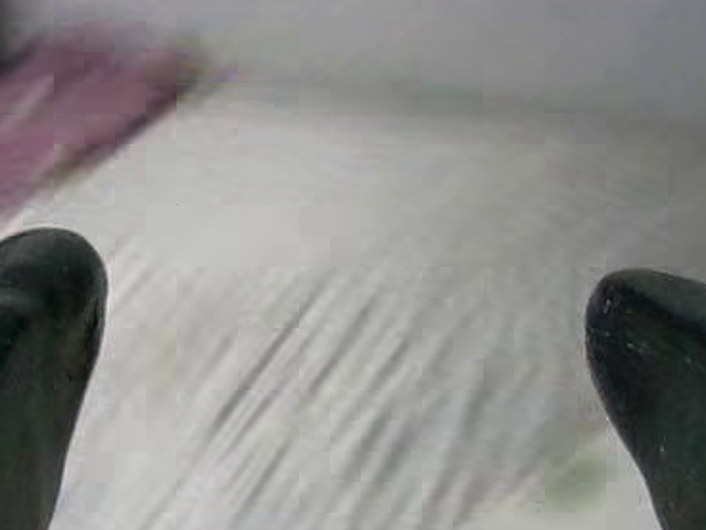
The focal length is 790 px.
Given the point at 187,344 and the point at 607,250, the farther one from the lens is the point at 607,250.
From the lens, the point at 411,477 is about 68.4 centimeters away.
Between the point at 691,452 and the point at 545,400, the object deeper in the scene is the point at 545,400.
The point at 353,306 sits 92.3 centimeters from the camera.
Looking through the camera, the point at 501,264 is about 102.7 centimeters away.
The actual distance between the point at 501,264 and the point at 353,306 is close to 22.4 centimeters.
